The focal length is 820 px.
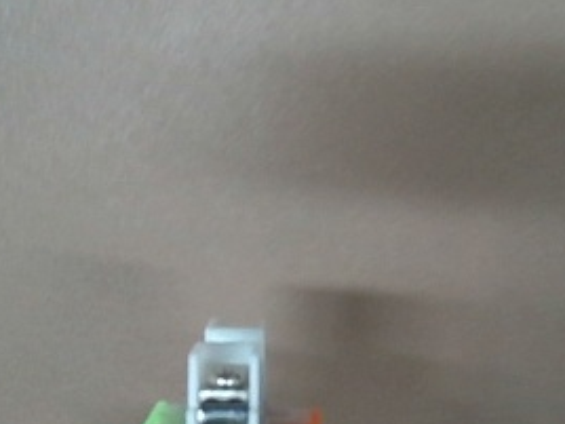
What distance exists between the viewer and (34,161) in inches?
7.48

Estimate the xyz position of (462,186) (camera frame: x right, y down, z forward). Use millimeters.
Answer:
(39, -5, 177)

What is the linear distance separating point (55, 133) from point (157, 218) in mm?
30

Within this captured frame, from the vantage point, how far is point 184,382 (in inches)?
7.60

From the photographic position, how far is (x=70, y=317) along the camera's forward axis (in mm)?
195

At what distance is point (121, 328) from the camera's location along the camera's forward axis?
193 mm

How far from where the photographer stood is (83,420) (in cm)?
19.8

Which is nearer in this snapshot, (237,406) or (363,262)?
(237,406)

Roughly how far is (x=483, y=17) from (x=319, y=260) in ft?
0.204

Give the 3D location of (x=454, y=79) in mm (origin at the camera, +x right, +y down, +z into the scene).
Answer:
(36, -28, 174)

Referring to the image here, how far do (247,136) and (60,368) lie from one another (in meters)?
0.073

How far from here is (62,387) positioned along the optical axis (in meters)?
0.198

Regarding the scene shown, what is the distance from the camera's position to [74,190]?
0.190 metres

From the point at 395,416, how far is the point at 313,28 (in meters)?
0.089

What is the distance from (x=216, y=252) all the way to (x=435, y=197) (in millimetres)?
51

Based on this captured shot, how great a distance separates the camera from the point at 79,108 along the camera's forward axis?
0.187 m

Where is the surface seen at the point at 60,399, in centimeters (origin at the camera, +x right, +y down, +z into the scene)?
(-5.5, 4.6, 19.8)

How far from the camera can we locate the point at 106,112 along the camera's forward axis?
18.6 centimetres

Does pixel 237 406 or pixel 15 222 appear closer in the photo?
pixel 237 406

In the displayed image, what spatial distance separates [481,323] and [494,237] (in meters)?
0.020
